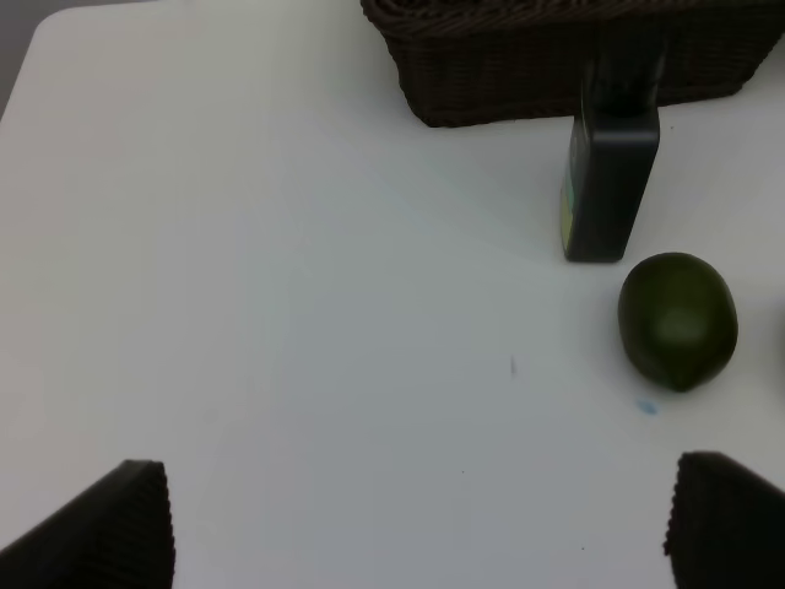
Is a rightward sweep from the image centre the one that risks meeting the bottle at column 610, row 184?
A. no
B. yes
B
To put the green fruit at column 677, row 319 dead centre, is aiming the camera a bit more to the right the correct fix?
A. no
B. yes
B
